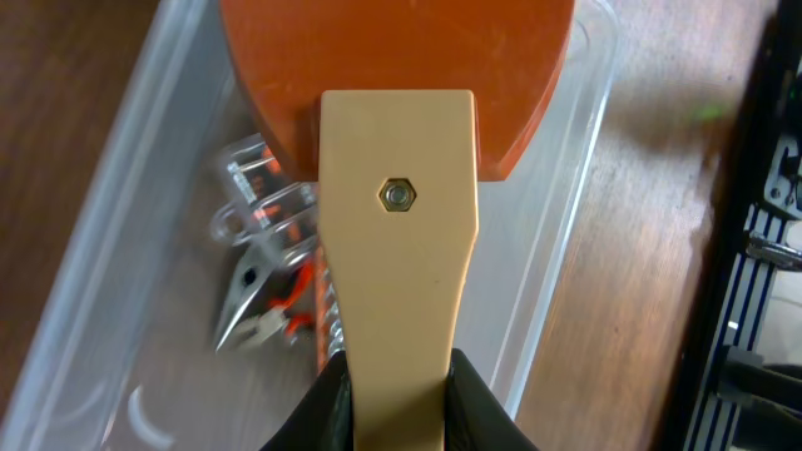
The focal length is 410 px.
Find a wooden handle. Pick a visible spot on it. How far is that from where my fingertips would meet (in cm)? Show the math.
Where the fingertips would meet: at (397, 370), depth ≈ 9.5 cm
Wooden handle: at (396, 133), depth ≈ 7.9 cm
Ahead = object depth - fingertip depth = 7.9 - 9.5 = -1.6 cm
Right of the fingertips ≈ 0.0 cm
Down from the fingertips ≈ -5.2 cm
Total distance = √(ahead² + right² + down²) = √((-1.6)² + 0.0² + (-5.2)²) = 5.4 cm
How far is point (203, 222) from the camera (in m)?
0.232
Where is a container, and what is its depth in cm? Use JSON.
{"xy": [129, 386], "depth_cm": 22.4}
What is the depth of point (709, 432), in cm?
35.8
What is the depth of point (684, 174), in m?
0.357
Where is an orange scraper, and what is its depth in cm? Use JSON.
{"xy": [399, 87], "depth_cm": 8.3}
